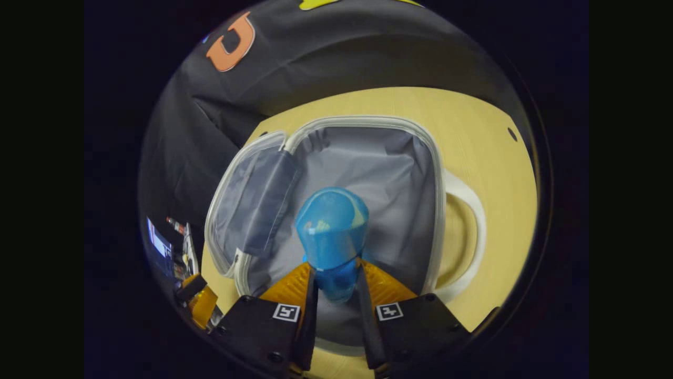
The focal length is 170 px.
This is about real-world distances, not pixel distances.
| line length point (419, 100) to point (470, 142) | 8 inches |
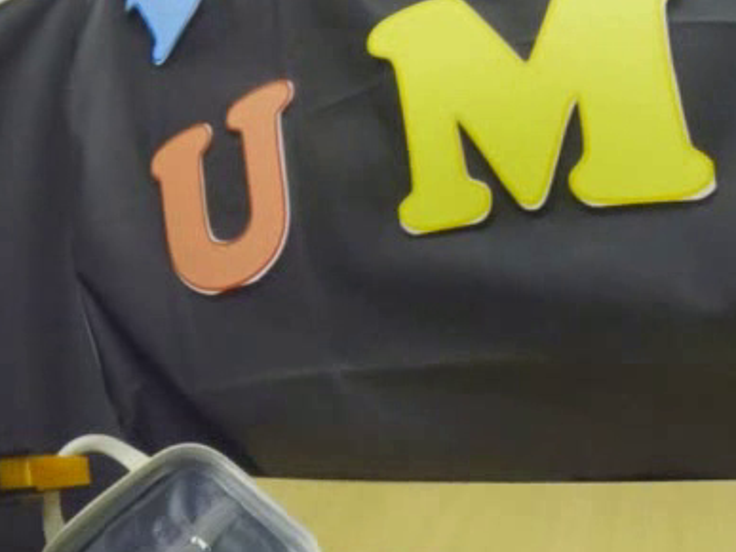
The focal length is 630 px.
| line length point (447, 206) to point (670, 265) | 10 inches |
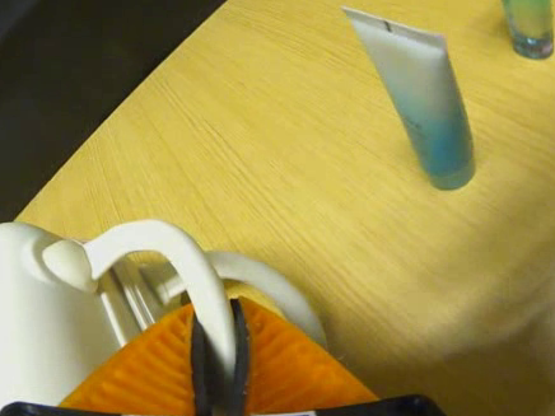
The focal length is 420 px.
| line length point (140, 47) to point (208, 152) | 8 inches |
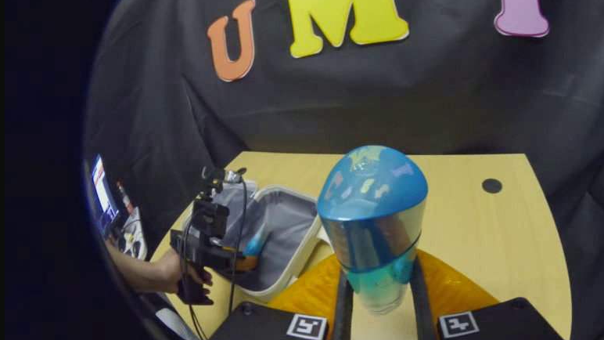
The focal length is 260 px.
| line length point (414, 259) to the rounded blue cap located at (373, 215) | 2 inches |
